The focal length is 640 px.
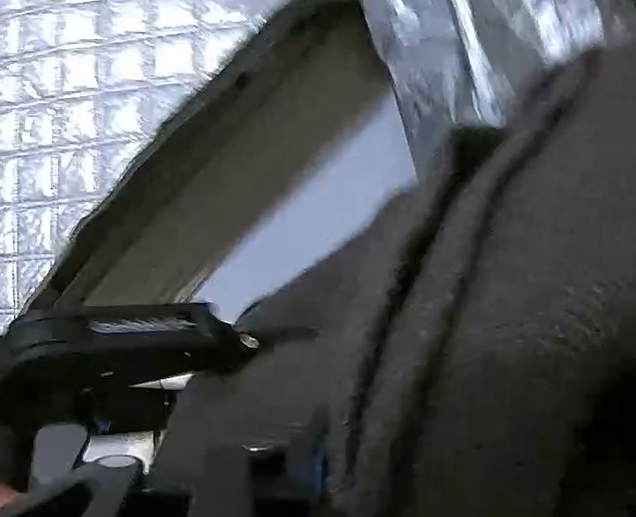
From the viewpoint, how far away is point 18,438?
0.739 feet

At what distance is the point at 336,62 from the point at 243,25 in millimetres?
261

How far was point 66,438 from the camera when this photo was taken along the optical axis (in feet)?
0.77

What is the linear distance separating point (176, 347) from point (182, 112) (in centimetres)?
52.5

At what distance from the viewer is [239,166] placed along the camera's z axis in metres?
0.92

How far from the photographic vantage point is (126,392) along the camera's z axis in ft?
0.79

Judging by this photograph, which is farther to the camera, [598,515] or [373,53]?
[373,53]

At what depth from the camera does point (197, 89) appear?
27.64 inches

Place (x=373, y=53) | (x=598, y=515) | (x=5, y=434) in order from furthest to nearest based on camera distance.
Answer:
(x=373, y=53) → (x=5, y=434) → (x=598, y=515)

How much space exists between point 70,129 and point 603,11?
2.391 ft

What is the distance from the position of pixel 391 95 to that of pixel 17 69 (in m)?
0.55

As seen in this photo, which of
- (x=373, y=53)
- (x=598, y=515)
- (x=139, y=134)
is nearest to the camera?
(x=598, y=515)

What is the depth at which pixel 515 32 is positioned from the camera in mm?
829

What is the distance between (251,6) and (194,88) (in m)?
0.12

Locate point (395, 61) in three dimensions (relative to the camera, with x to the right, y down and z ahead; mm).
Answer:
(106, -281, 884)

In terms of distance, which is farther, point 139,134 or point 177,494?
point 139,134

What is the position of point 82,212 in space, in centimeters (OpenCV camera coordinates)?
(-27.4, -5.4, 71.2)

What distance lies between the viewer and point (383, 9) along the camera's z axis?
0.87 meters

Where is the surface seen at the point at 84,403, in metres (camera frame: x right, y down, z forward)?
(-0.093, 0.056, 0.237)

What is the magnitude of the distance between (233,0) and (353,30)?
27.6cm

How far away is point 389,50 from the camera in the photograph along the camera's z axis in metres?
0.88

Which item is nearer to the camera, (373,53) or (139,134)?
(139,134)

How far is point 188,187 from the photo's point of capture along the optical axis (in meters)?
0.91
